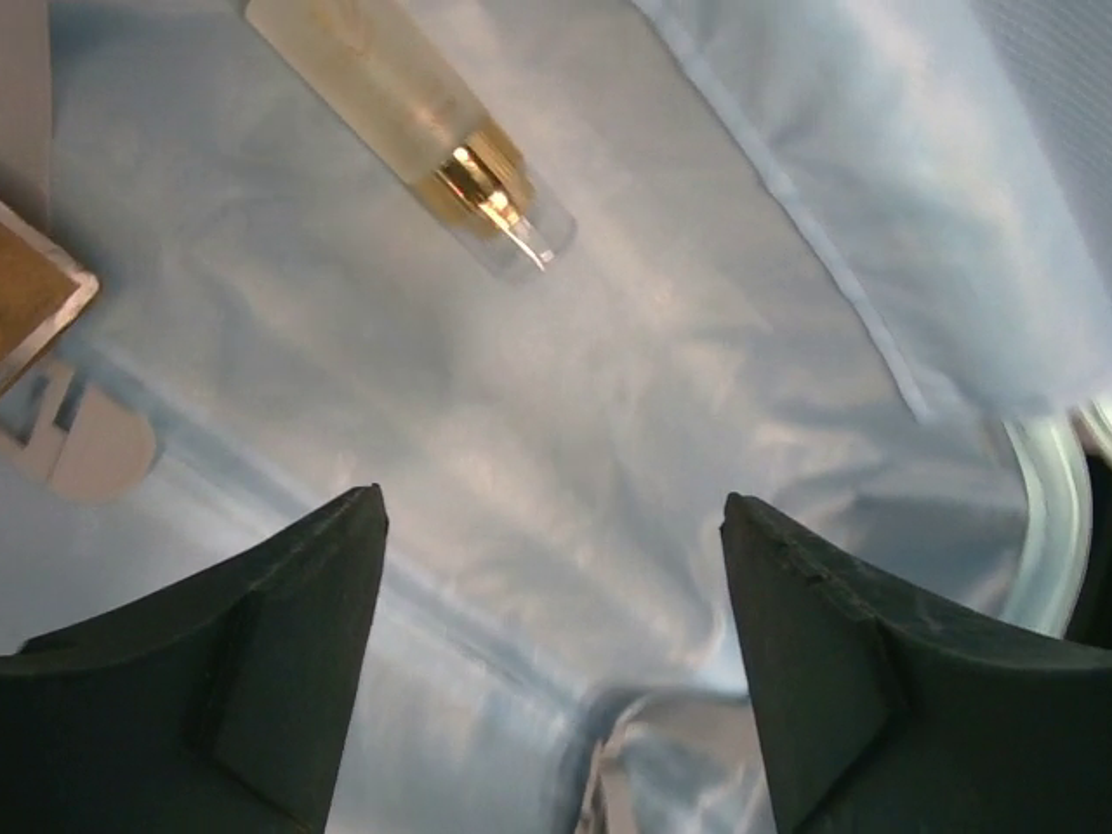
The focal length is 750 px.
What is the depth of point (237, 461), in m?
0.233
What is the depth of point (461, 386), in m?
0.273
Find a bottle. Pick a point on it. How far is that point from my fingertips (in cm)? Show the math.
Where the fingertips would meet: pixel (548, 512), depth: about 14.9 cm
Bottle: pixel (351, 44), depth: about 22.9 cm
Ahead = object depth - fingertip depth = 22.9 - 14.9 = 8.0 cm
Right of the fingertips: about -6.2 cm
Down from the fingertips: about -13.4 cm
Straight-line distance = sqrt(ahead^2 + right^2 + down^2) = sqrt(8.0^2 + (-6.2)^2 + (-13.4)^2) = 16.8 cm
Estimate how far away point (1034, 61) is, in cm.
22.8
